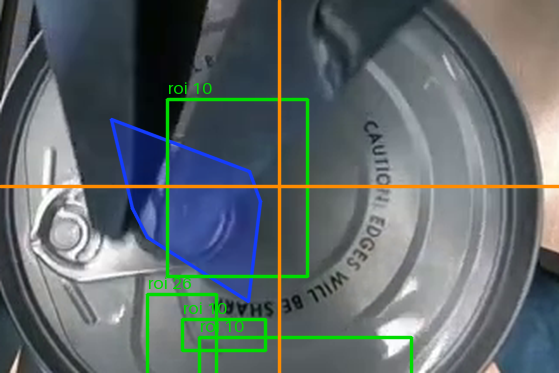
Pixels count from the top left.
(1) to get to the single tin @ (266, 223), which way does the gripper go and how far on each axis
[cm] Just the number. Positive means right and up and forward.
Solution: (0, 2, -2)
